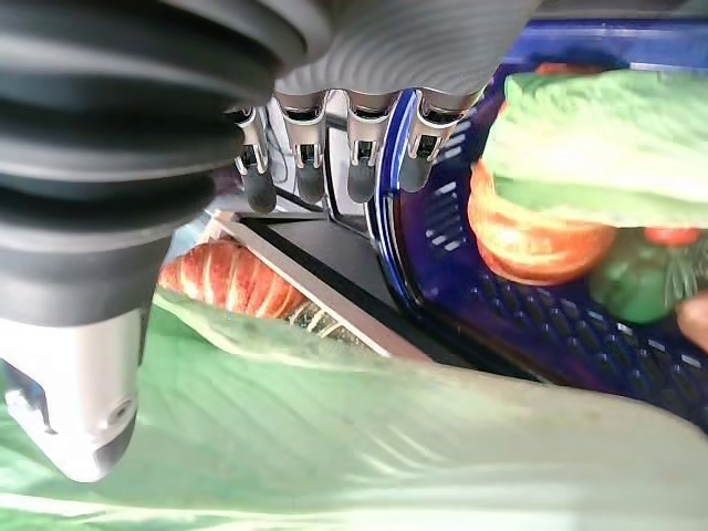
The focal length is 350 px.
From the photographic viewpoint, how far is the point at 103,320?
6.7 centimetres

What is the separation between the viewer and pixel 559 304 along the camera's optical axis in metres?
0.442

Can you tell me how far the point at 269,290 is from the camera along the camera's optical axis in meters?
0.509

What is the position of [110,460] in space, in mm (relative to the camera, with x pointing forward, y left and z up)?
(83, 53, -42)

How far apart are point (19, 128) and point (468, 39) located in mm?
81

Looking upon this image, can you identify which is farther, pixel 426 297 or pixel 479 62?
pixel 426 297

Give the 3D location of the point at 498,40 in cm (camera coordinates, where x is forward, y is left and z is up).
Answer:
(7.7, -3.5, 5.2)

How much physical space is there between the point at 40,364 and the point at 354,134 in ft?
0.418

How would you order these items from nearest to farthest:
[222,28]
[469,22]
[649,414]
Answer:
[222,28] < [469,22] < [649,414]

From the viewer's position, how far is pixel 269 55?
55mm

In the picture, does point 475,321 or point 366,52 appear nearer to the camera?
point 366,52

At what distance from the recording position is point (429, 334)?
43.2 cm

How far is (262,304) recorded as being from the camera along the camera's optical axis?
509mm

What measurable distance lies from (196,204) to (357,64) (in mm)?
46

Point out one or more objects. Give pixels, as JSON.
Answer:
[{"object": "green leaf", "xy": [387, 443]}, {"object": "ribbed orange pumpkin-like vegetable", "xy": [527, 238]}, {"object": "round green vegetable", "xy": [635, 283]}]

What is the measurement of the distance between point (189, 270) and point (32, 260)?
1.707 feet

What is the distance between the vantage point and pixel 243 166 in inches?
6.06

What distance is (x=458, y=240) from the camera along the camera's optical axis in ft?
1.557
